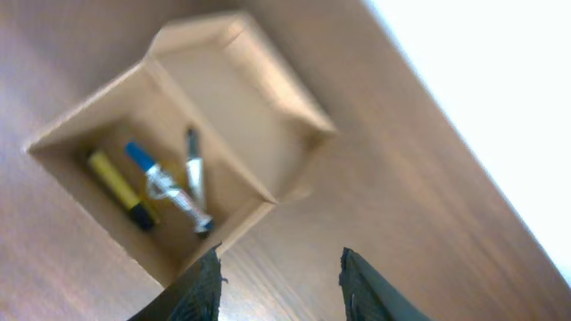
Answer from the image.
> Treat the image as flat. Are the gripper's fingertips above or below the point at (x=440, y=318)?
The gripper's fingertips appear above the point at (x=440, y=318) in the image.
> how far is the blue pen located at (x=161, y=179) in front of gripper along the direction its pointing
Still 253 mm.
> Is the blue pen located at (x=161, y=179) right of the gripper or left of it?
It's left for the blue pen located at (x=161, y=179).
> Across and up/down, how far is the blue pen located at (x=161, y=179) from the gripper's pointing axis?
Go 157 mm left and 106 mm down.
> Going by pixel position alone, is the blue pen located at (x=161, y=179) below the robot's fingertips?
No.
